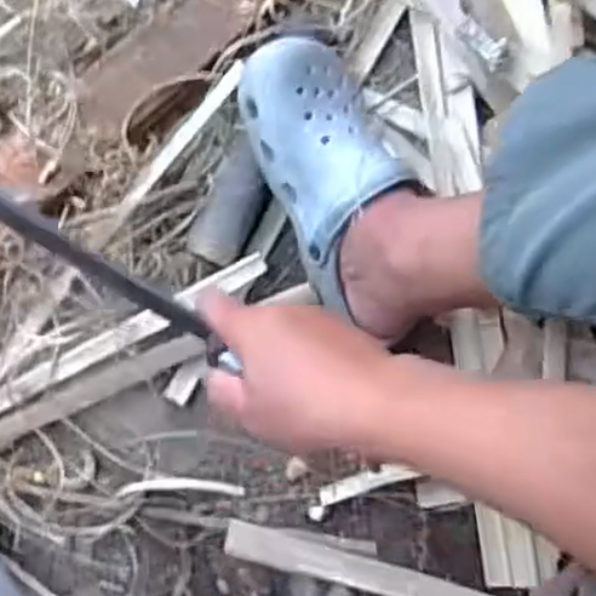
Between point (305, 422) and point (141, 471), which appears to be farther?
point (141, 471)

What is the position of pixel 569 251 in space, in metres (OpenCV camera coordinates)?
(0.154, -0.030, 0.509)

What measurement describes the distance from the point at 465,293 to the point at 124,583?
40.0cm

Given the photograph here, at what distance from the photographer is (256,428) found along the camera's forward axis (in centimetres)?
52.0

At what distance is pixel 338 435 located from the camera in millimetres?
486

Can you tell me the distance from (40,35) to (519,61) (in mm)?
434

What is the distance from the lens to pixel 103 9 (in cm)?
74.2

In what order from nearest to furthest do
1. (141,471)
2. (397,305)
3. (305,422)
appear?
(305,422), (397,305), (141,471)

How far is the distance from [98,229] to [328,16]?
0.285 m

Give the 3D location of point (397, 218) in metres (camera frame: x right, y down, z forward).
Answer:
(0.074, -0.062, 0.658)

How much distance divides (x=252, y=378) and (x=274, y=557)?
323 mm

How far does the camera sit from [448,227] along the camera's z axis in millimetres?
616

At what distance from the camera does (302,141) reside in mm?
680

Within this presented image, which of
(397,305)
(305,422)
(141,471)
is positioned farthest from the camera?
(141,471)

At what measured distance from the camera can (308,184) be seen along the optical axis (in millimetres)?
691

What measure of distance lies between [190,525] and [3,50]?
0.446 meters

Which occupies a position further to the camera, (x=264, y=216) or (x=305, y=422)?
(x=264, y=216)

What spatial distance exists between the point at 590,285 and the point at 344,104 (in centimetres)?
28.8

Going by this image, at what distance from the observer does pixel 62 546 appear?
78.6cm

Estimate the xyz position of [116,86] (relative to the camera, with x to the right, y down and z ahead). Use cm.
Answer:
(-15.7, -18.2, 71.6)

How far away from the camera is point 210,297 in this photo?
536mm

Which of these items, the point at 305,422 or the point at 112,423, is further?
the point at 112,423

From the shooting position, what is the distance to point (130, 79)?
0.718 m
